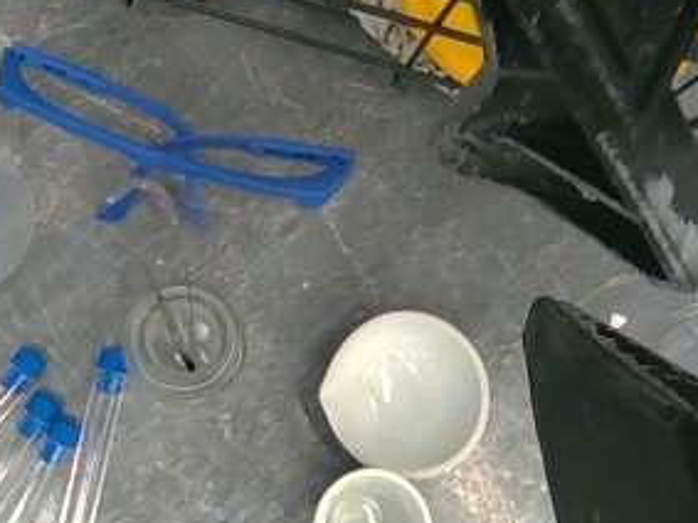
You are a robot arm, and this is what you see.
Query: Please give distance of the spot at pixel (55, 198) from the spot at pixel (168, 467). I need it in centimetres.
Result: Approx. 12.2 cm
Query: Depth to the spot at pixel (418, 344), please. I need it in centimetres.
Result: Approx. 39.7 cm
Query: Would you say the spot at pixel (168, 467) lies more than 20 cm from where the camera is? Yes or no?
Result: Yes
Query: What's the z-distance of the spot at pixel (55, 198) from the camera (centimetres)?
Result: Approx. 40.3 cm
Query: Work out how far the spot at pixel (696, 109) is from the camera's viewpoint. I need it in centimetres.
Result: Approx. 45.5 cm
